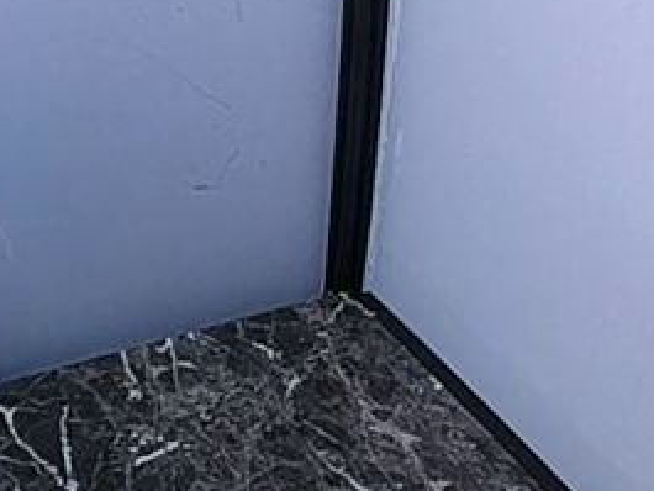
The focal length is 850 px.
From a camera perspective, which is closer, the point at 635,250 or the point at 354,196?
the point at 635,250

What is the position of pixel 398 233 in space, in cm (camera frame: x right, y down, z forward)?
(6.7, -1.2, 79.3)

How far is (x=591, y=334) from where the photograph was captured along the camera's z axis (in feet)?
1.951

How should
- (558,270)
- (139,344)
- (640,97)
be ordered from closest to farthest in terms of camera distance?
(640,97) → (558,270) → (139,344)

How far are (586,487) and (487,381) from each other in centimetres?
13.3

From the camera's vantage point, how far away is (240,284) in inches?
32.45

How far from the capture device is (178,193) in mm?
740

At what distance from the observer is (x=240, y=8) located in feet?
2.260

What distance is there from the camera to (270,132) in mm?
760

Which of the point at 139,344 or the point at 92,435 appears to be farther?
the point at 139,344

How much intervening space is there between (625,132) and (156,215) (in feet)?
1.329

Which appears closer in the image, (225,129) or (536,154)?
(536,154)

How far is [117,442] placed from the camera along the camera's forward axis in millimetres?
610

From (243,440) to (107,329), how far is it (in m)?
0.208

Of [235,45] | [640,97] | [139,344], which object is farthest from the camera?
[139,344]

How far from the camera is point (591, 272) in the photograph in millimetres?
584

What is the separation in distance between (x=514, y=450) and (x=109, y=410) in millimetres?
328

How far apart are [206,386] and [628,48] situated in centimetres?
41.5

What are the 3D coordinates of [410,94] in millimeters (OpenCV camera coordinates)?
(75, -132, 736)

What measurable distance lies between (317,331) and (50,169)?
274mm

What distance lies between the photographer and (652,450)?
552 millimetres

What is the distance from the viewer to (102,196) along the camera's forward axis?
0.700 meters

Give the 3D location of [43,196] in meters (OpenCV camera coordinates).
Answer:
(-0.232, -0.044, 0.670)
